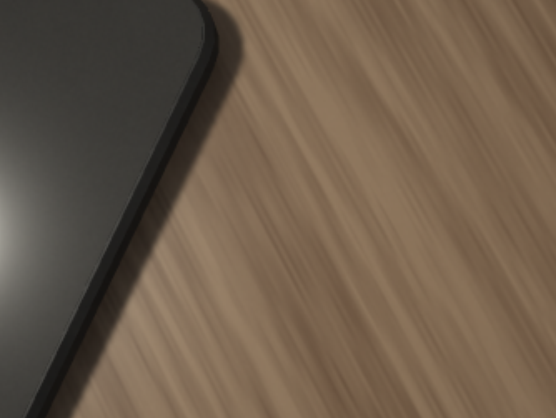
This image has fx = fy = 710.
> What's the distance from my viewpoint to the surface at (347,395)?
Approximately 12.7 cm.
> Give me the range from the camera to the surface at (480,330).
Depth: 12.7 cm.
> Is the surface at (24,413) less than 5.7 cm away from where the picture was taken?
no
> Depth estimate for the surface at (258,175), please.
That's 13.3 cm.
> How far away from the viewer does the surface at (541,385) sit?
Maybe 12.5 cm.
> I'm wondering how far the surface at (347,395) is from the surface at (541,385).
Estimated: 3.3 cm.
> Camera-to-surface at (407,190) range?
Roughly 13.1 cm.
